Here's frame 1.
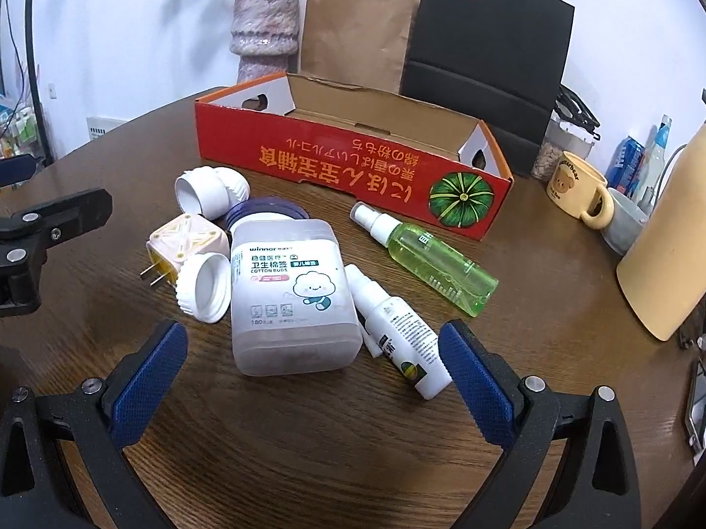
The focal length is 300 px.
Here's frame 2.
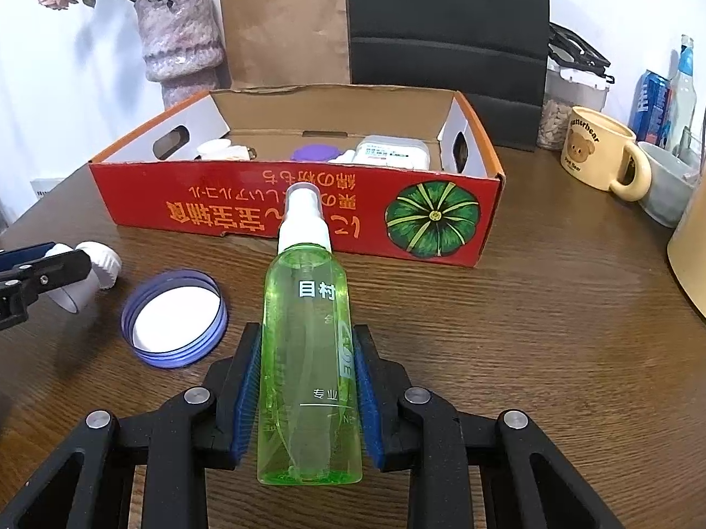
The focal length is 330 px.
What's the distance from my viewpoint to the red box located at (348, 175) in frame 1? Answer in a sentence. It's about 10.8 inches away.
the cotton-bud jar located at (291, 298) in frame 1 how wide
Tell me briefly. Around 2.3 inches across.
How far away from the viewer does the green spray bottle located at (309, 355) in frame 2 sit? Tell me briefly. Depth: 3.8 inches.
